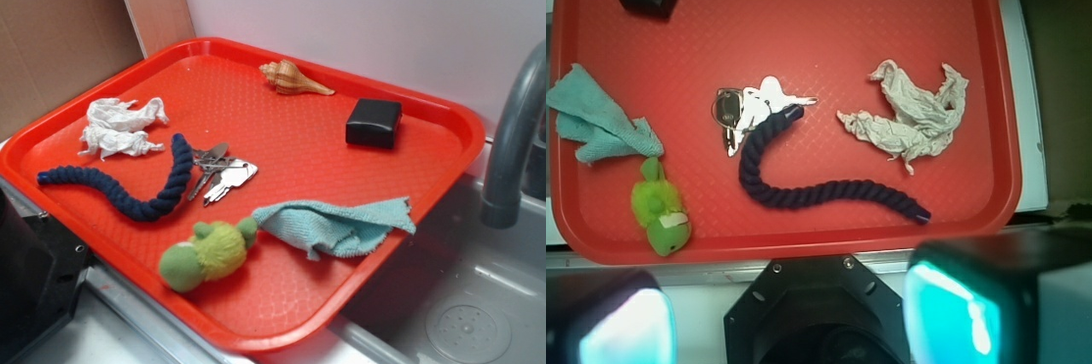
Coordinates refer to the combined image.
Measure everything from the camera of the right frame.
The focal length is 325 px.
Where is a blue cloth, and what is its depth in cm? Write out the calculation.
Location: (598, 121)
Opposite edges: (556, 84), (627, 155)
Apparent size = sqrt((627 - 556)**2 + (155 - 84)**2) = 100 px
Actual size ~ 8.4 cm
Depth = focal length * actual size / apparent size = 325 * 8.4 / 100 = 27.3 cm
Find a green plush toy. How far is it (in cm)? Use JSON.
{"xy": [660, 209], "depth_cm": 25.1}
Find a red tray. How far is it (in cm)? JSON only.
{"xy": [788, 31], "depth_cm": 28.1}
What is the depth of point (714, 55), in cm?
27.9
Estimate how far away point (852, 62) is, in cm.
28.1
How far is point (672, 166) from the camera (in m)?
0.27
